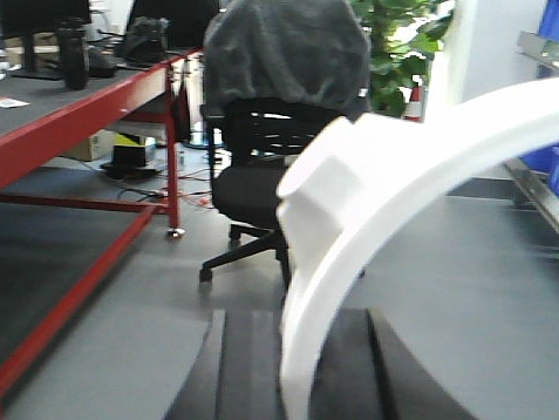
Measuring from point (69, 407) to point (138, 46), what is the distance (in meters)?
1.317

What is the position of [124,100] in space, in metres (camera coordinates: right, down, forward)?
(-0.505, -0.359, 1.913)

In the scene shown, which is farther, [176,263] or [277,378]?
[176,263]

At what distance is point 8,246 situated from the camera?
2.469 meters

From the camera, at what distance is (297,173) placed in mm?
94

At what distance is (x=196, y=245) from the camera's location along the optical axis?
2506 mm

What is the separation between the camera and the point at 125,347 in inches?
73.72

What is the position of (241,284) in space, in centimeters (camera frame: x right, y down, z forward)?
(-14.2, 28.3, 222.1)

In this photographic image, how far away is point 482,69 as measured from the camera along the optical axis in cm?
276.0

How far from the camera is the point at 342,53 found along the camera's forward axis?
7.181 ft

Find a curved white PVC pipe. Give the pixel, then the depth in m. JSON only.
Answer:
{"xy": [389, 171], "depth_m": 0.085}

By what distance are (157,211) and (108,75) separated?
720mm

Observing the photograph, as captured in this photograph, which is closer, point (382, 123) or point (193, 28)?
point (382, 123)

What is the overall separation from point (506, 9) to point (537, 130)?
290.1 centimetres

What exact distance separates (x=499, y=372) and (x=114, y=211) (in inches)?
72.22

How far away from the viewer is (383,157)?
3.47 inches

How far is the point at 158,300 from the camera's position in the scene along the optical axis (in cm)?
211.8

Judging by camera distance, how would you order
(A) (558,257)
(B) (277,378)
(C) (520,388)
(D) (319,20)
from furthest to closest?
(A) (558,257) > (D) (319,20) > (C) (520,388) > (B) (277,378)
